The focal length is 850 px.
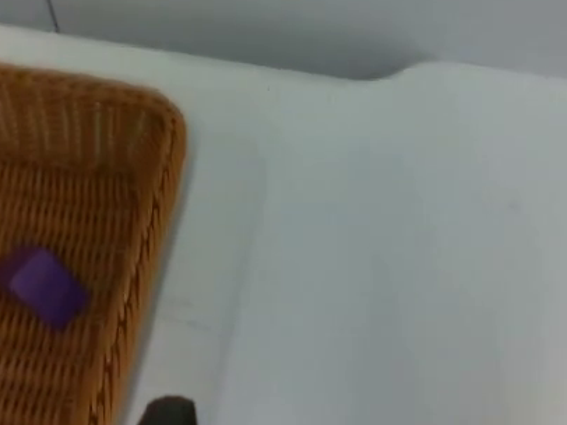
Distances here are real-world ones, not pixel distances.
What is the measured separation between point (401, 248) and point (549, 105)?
0.516 feet

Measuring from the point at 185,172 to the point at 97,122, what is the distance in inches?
2.70

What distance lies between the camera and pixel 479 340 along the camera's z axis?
0.506 metres

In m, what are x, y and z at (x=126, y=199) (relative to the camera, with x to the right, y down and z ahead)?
(-0.103, -0.009, 0.554)

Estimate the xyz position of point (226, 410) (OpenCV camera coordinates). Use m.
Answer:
(-0.032, 0.113, 0.481)

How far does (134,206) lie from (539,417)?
0.902 feet

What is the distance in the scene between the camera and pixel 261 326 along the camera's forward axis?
510 millimetres

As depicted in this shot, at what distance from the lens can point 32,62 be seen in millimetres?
621

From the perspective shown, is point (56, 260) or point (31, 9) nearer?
point (56, 260)

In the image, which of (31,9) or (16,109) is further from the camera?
(31,9)

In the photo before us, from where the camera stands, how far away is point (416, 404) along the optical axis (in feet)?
1.591

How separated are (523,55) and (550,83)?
1.24 inches

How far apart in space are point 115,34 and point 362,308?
1.003ft

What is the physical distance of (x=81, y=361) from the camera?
1.620 feet

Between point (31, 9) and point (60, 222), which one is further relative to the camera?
point (31, 9)

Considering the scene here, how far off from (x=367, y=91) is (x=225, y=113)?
0.335 feet

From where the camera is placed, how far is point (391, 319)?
51.3 centimetres

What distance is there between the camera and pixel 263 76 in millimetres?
615

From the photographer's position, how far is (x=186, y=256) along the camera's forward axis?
1.754ft

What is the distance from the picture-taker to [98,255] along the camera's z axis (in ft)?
1.745

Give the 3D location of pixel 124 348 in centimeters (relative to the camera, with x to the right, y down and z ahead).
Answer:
(-8.6, 7.4, 45.9)
